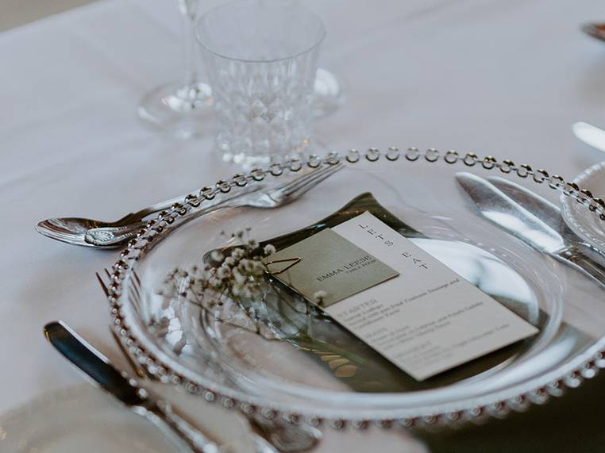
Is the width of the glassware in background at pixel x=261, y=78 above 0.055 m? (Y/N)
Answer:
Y.
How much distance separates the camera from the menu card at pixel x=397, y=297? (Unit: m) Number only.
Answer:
0.803
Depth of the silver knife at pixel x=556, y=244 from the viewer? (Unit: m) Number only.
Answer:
0.838
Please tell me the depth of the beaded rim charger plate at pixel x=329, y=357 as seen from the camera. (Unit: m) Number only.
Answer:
0.764
